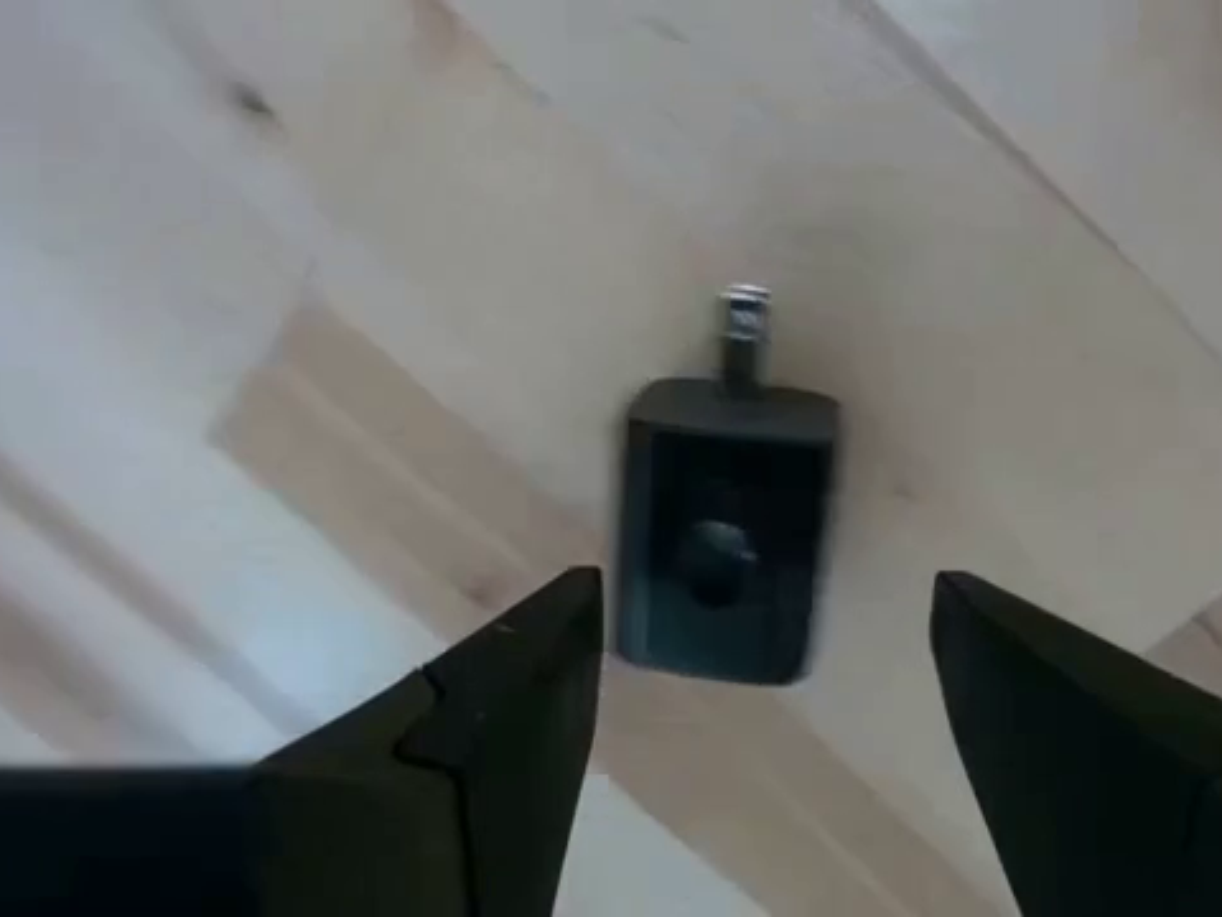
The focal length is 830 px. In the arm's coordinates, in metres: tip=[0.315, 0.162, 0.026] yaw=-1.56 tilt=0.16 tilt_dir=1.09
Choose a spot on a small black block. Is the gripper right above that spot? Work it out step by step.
Small black block: at (731, 531)
Spot straight below the gripper: (776, 566)
Gap right in the image ~ -0.006 m
Gap up in the image ~ 0.005 m
Image right, in the arm's axes = (cos(yaw), sin(yaw)) = (cos(-1.56), sin(-1.56)) = (0.011, -1.000)
Image up, in the arm's axes = (-sin(yaw), cos(yaw)) = (1.000, 0.011)
Move = gap right * image right + gap up * image up = -0.006 * (0.011, -1.000) + 0.005 * (1.000, 0.011) = (0.005, 0.006) m
New position = tip + move = (0.315, 0.162) + (0.005, 0.006) = (0.320, 0.168) m
Distance to move = sqrt(0.005**2 + 0.006**2) = 0.008 m
Lined up (within 0.02 m)? 0.008 < 0.02, so yes
